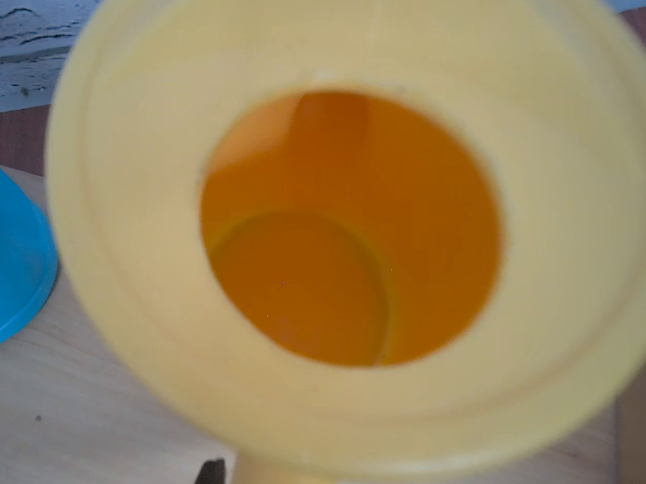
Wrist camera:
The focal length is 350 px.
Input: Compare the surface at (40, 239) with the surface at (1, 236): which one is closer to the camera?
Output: The surface at (1, 236).
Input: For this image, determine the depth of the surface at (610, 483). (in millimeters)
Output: Roughly 163 mm.
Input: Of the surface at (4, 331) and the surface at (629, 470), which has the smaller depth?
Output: The surface at (4, 331).
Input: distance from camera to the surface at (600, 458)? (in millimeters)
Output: Roughly 166 mm.
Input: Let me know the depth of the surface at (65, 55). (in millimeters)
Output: Roughly 277 mm.
